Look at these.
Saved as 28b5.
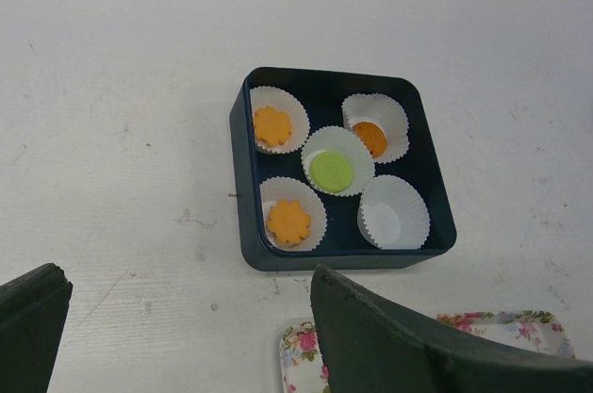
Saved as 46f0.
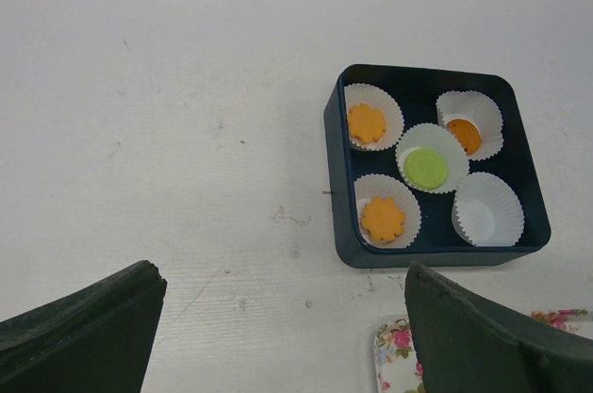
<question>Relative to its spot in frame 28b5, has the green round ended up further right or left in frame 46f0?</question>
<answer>right</answer>
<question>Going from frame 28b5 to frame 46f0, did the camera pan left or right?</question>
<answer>left</answer>
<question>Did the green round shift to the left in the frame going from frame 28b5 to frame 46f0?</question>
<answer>no</answer>
